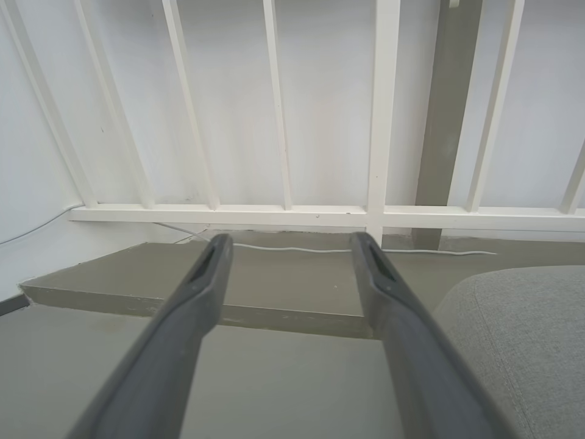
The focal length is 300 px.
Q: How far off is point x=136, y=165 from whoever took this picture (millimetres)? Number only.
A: 756
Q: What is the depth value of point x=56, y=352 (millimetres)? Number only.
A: 705
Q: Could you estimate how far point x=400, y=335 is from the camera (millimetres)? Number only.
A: 74
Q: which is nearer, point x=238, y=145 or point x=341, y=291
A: point x=341, y=291
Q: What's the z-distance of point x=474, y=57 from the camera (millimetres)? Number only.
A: 667
